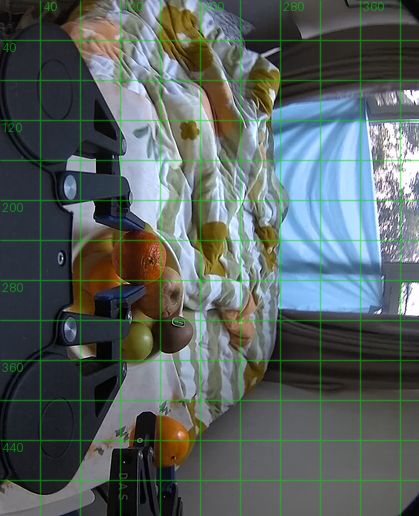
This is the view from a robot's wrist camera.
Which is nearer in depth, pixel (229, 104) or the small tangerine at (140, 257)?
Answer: small tangerine at (140, 257)
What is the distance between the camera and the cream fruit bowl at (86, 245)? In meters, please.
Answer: 0.254
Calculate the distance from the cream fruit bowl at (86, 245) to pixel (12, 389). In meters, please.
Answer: 0.236
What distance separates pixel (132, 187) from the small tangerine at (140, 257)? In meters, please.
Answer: 0.231
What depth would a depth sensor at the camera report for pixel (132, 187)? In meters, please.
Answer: 0.332
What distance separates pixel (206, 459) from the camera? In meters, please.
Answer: 0.707
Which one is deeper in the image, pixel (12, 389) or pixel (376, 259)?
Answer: pixel (376, 259)
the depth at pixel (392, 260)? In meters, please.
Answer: 1.020
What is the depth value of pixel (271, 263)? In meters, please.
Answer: 1.105
